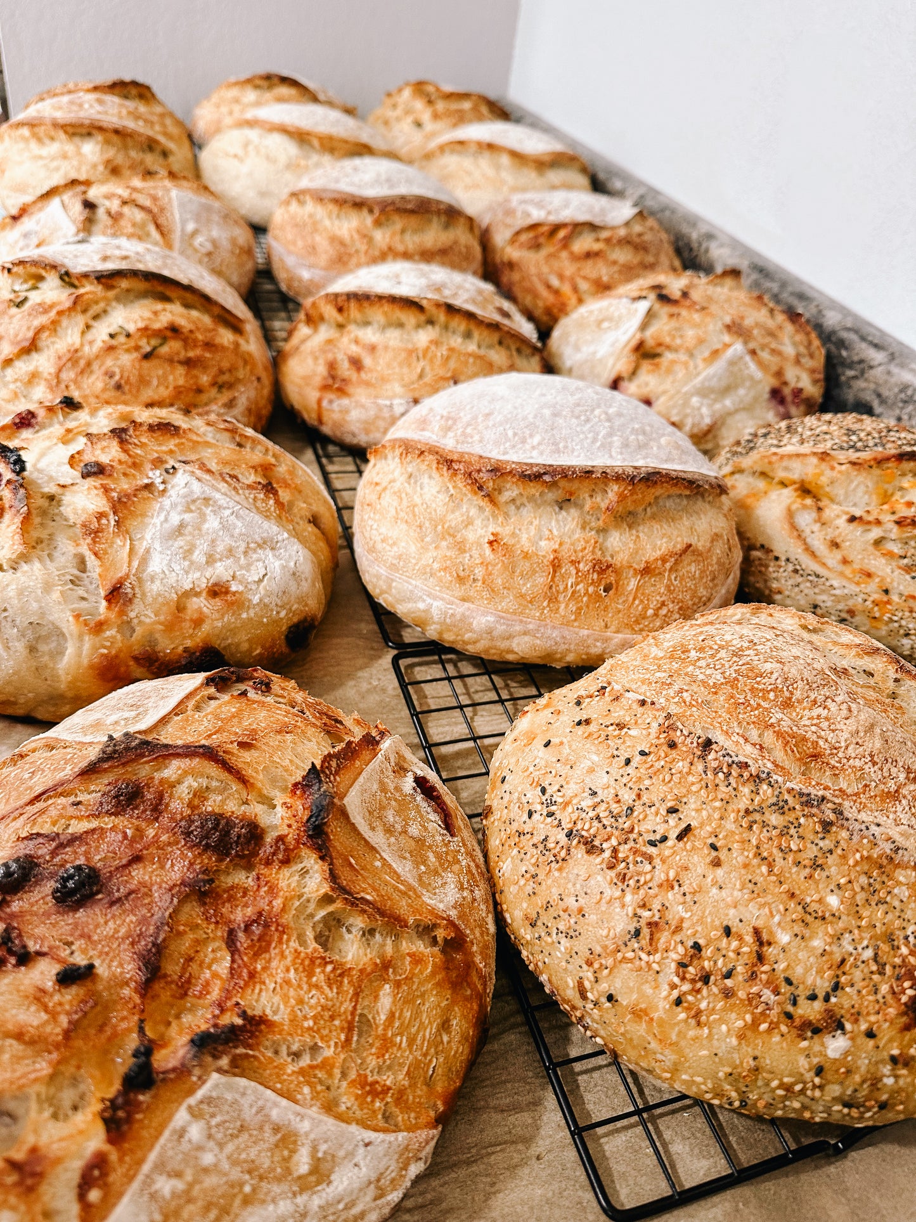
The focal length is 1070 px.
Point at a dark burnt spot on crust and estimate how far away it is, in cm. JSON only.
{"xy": [221, 834], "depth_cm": 42.8}
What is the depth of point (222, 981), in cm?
40.4
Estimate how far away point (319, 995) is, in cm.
41.0
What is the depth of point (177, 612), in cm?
55.0
